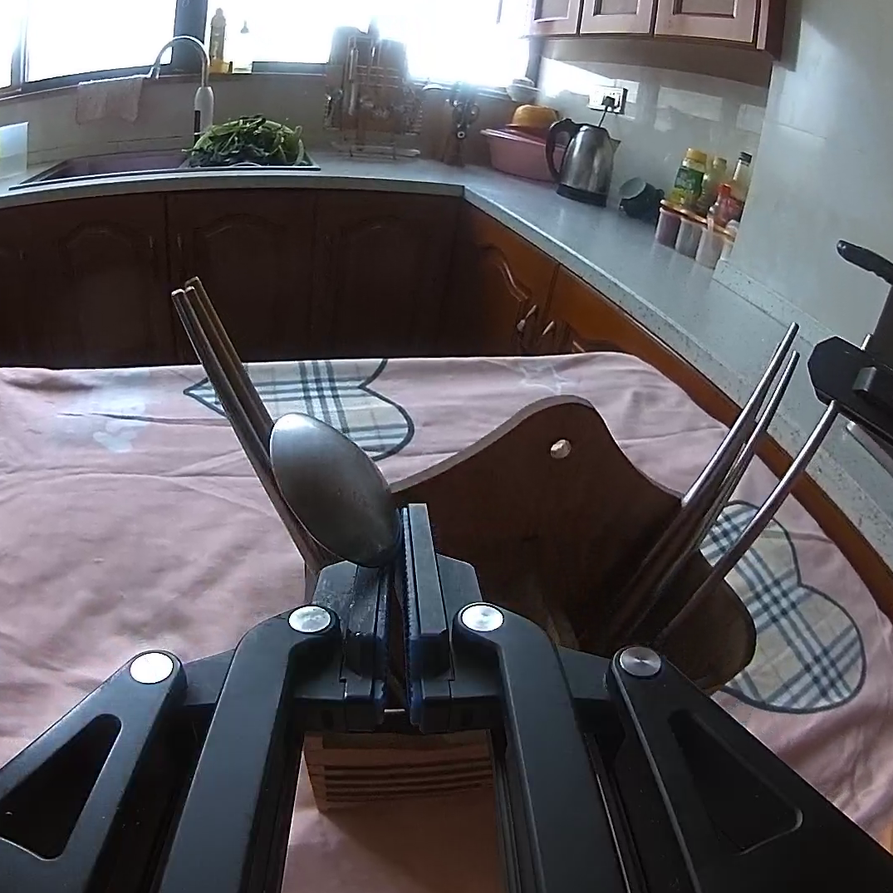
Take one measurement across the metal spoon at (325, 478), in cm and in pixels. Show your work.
Physical span: about 3.4 cm
Edge pixels: (278, 420), (391, 560)
Span in the image = sqrt((391 - 278)^2 + (560 - 420)^2) = 180 px
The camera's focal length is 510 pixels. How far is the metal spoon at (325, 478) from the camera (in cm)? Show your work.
Depth = focal length * physical span / span in the image = 510 * 3.4 / 180 = 9.6 cm
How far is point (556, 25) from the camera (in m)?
1.100
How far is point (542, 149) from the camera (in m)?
1.359
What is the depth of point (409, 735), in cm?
11.9
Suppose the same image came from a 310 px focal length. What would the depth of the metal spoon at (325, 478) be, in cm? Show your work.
Depth = focal length * physical span / span in the image = 310 * 3.4 / 180 = 5.9 cm
